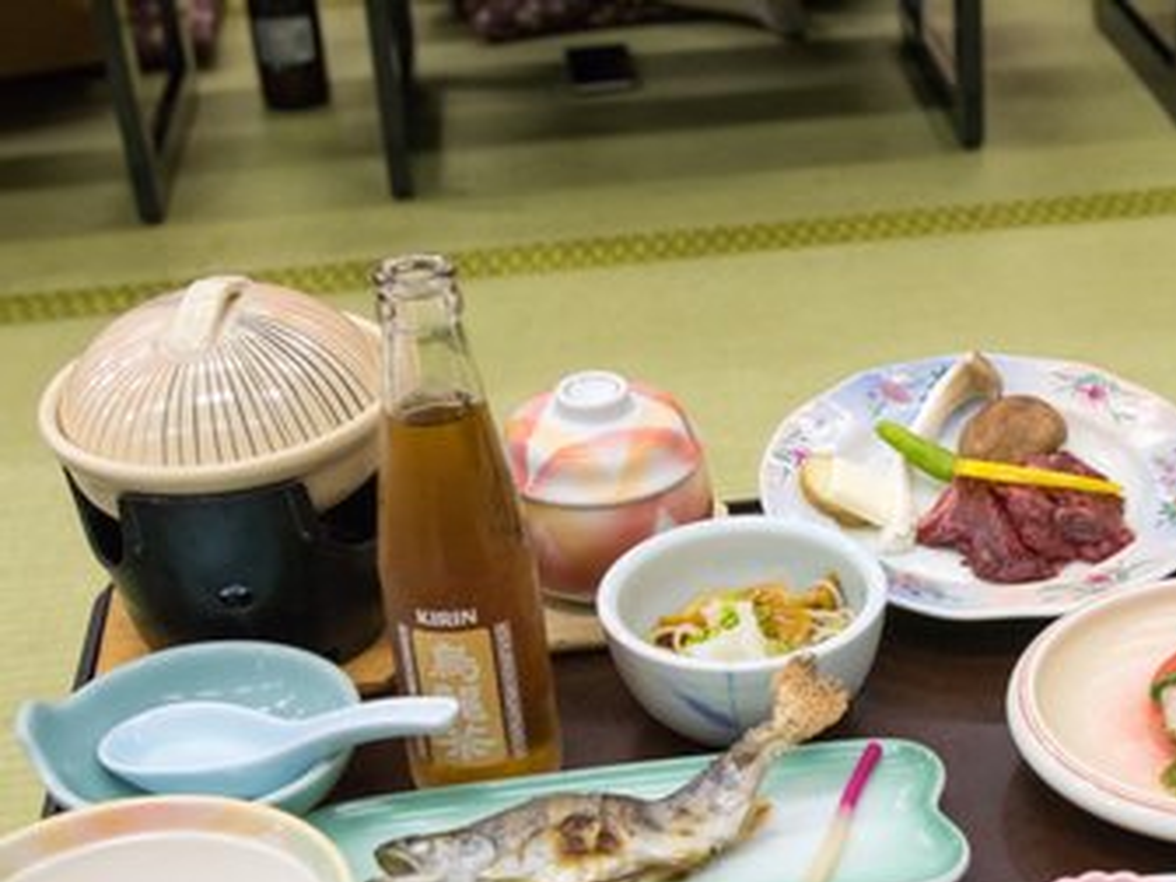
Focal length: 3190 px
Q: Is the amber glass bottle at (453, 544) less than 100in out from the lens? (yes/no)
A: yes
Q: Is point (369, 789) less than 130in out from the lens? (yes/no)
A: yes
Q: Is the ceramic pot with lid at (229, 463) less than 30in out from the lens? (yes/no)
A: no
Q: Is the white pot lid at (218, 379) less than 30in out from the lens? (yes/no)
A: no
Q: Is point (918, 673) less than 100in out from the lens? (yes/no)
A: yes
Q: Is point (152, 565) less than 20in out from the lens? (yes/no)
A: no
